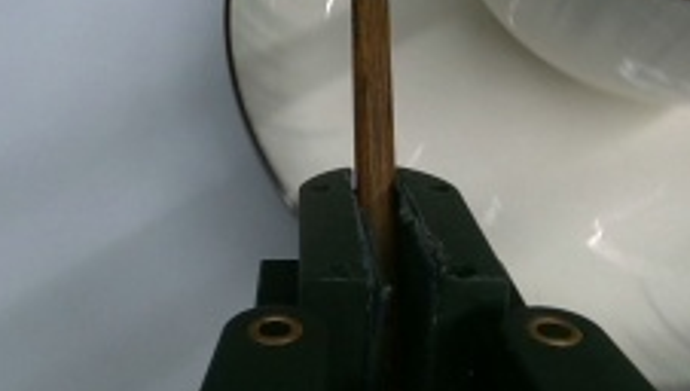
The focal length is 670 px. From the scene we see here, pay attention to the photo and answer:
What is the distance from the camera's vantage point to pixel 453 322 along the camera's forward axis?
0.075 m

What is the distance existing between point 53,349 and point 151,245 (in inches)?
1.33

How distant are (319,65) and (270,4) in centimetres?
2.1

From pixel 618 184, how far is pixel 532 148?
0.079ft

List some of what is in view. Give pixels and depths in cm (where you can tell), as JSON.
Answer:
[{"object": "plate", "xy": [612, 230], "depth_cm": 17.3}, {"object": "white bowl", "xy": [657, 1], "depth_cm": 11.8}, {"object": "chopstick", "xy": [370, 13]}]

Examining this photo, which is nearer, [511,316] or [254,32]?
[511,316]

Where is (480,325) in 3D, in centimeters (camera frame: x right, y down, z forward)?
(1.5, 1.4, 7.5)

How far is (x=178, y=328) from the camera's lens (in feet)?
0.528

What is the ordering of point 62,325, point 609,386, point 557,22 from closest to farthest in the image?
point 609,386, point 557,22, point 62,325

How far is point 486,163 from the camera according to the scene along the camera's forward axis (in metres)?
0.177

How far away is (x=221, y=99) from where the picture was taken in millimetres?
184

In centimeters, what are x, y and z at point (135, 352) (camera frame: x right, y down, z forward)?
(-5.1, 3.8, 15.8)

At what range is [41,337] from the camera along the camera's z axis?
0.158m

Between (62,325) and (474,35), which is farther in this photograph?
(474,35)

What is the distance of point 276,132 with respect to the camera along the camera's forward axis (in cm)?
15.4

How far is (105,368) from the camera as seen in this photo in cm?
15.6

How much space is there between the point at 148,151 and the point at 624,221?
12.7 centimetres

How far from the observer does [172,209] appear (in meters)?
0.172
